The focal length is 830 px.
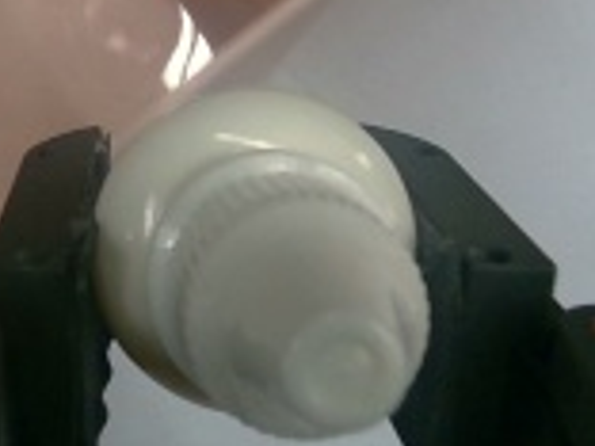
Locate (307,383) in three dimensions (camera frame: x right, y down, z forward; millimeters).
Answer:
(0, 13, 71)

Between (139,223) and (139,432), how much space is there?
193 millimetres

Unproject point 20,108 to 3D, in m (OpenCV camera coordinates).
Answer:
(-0.091, -0.037, 0.261)

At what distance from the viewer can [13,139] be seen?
259 mm

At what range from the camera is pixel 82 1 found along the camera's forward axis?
268 millimetres

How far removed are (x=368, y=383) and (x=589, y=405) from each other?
1.7 centimetres

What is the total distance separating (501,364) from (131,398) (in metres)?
0.196

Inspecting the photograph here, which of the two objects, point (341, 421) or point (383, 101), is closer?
point (341, 421)

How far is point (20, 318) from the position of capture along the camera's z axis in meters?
0.075

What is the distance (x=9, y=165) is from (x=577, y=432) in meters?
0.221

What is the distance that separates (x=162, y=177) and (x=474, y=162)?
0.738 feet

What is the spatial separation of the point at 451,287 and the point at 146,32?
8.34 inches

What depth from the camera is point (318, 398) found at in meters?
0.072

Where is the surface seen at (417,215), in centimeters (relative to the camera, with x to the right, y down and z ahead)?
(1.2, -0.1, 9.2)

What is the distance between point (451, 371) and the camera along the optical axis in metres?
0.084

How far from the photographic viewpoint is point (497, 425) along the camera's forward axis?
86mm

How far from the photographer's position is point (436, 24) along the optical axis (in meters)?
0.298

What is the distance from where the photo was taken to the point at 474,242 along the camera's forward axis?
0.280 feet

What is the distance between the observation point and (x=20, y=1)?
26.3 centimetres

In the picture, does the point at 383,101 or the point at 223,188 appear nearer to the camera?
the point at 223,188
